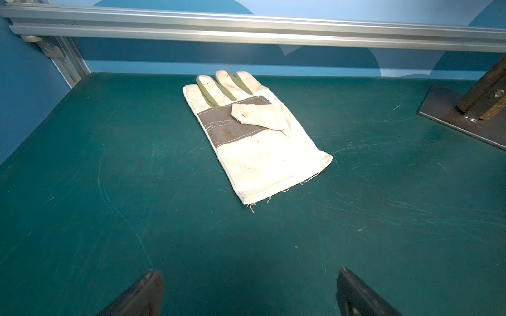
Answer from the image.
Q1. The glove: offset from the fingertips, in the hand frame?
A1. right 6 mm, then up 16 mm, then forward 165 mm

